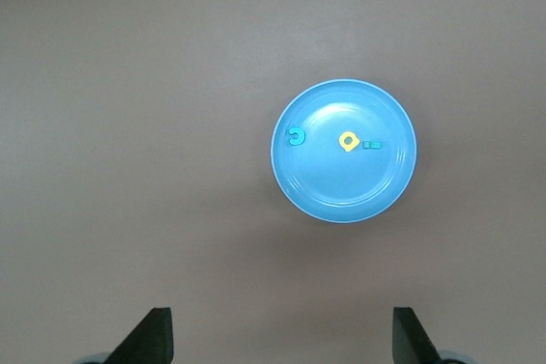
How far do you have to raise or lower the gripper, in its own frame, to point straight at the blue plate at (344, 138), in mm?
You'd move 80 mm up.
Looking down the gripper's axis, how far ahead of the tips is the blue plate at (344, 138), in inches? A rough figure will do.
About 14 in along the axis.
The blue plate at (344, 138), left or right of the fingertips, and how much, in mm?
Probably 61 mm right.
